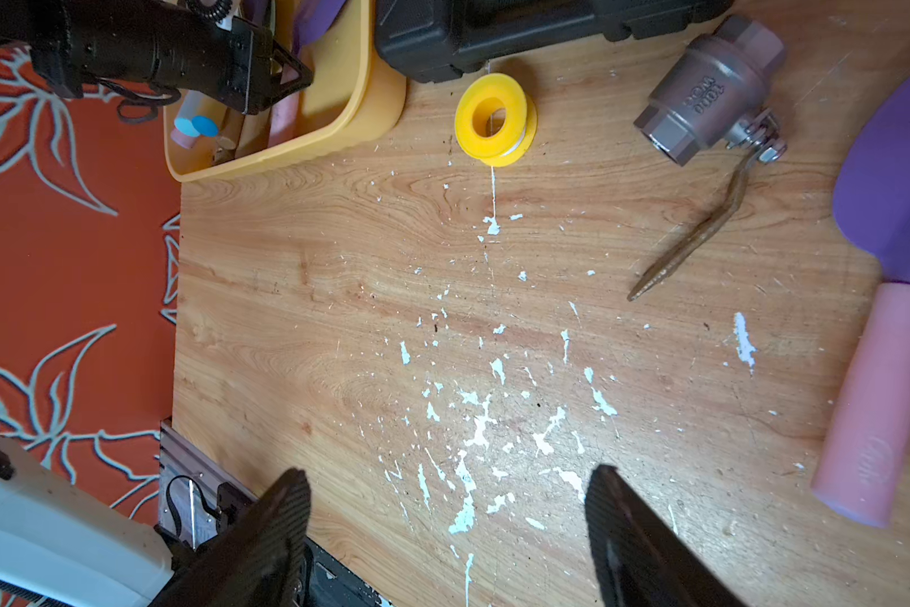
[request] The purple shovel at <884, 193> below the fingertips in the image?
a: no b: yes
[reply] a
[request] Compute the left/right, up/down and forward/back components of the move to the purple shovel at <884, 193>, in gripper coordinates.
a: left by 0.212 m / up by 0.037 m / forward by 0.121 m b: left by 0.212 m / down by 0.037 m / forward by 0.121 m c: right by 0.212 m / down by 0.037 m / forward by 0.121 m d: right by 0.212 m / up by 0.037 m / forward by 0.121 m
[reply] d
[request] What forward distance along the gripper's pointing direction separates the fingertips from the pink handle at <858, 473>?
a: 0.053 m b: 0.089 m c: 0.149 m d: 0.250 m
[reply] a
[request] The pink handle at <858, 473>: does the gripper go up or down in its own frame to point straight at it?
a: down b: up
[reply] a
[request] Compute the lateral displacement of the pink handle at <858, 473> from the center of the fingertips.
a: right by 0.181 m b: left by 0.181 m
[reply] a
